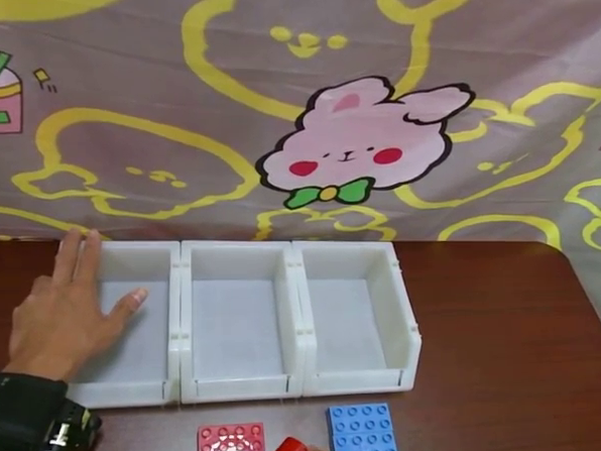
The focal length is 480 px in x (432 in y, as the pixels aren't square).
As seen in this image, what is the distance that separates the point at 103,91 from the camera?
391 millimetres

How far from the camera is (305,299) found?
0.49 metres

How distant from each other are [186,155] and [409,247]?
1.234 feet

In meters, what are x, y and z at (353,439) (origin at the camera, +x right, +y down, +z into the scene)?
(0.054, 0.237, 0.460)

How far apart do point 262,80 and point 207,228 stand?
0.26 m

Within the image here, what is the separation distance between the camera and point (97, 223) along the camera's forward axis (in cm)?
56.5

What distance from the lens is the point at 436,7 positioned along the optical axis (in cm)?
36.5

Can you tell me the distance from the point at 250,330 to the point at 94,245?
0.20 metres

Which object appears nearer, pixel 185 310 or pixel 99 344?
pixel 99 344

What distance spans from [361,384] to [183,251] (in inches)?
9.61

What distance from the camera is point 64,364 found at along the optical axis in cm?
36.9

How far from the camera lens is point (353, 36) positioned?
0.37m

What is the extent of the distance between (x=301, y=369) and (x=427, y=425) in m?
0.17

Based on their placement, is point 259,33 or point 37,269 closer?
point 259,33

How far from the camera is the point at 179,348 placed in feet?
1.43

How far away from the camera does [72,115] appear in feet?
1.34

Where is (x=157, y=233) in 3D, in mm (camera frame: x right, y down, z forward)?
(-177, 12, 595)

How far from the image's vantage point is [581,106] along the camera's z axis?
1.500 ft

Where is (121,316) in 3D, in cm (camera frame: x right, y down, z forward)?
(-17.1, 9.6, 44.8)

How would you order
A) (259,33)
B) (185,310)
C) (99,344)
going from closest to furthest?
(259,33) → (99,344) → (185,310)

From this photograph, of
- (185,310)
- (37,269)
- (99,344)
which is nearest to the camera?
(99,344)

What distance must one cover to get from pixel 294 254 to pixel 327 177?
3.87 inches

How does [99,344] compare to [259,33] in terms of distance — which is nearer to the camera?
[259,33]
